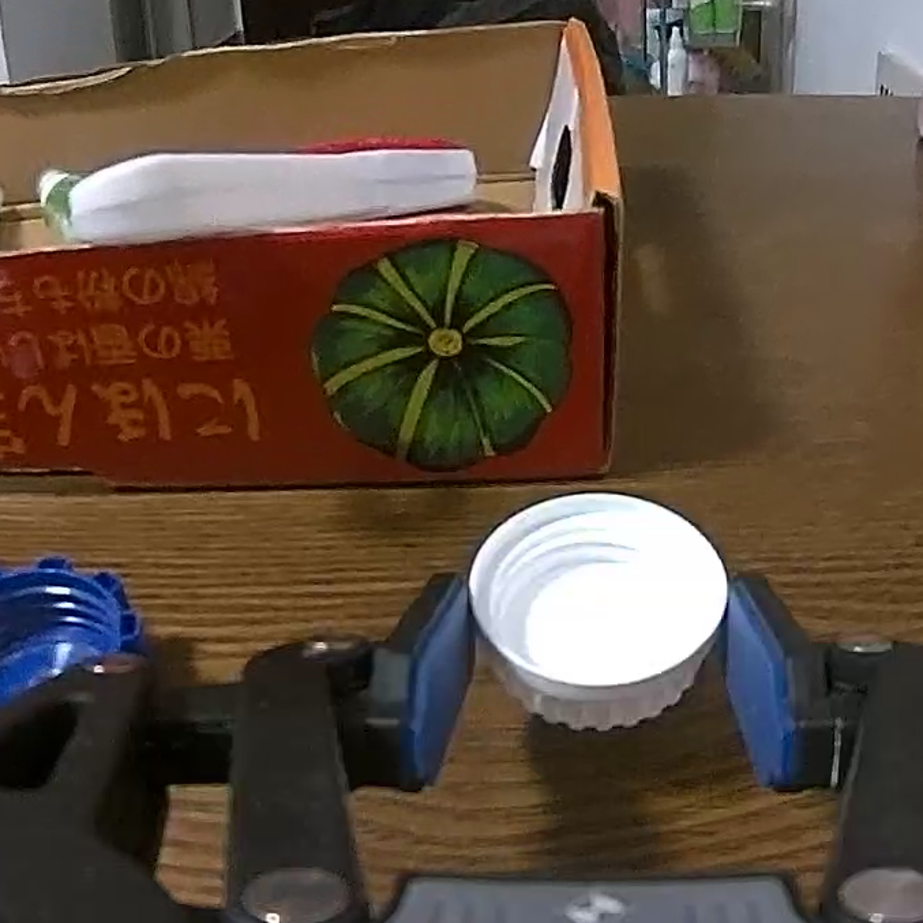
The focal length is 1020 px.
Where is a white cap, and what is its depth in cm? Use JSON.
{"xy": [599, 597], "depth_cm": 14.6}
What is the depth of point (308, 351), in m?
0.224
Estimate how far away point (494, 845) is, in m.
0.157
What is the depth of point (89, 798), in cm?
6.5
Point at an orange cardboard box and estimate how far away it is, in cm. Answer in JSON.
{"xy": [447, 344], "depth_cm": 22.5}
